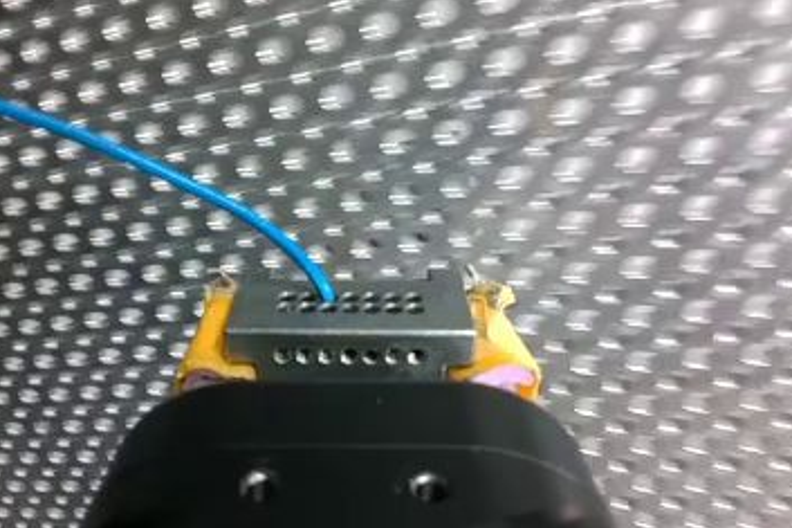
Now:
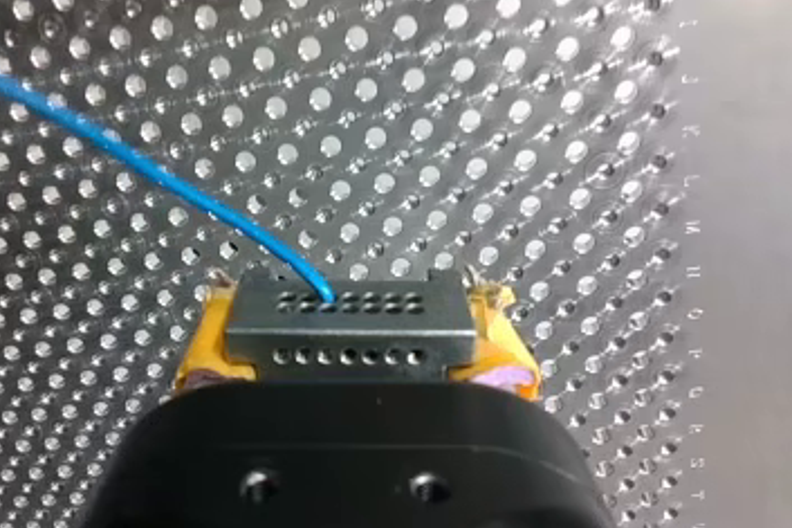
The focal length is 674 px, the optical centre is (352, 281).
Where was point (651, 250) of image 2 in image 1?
out of view
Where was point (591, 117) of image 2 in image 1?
out of view
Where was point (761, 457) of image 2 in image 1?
out of view
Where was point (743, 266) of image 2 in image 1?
out of view
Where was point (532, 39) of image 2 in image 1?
out of view
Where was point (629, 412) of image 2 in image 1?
out of view
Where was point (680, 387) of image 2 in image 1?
out of view
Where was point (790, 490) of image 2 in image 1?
out of view
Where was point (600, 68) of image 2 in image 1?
out of view
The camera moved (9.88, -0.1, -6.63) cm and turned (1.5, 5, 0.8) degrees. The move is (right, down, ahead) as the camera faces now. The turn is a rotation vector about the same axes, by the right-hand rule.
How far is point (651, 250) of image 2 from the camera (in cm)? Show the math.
Same point in image 1: out of view, so can't triangulate
Depth ≈ 31.3 cm
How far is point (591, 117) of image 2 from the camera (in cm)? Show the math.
Same point in image 1: out of view, so can't triangulate
Depth ≈ 28.1 cm
